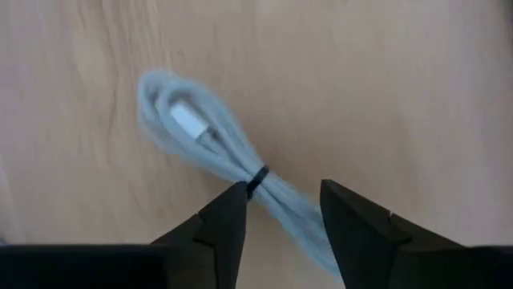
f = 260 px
Operator: How far does the white plug at <184, 113> extend at its longest?
Robot: around 2.0 cm
Operator: Camera-to-white plug at <184, 113> range?
Robot: around 12.2 cm
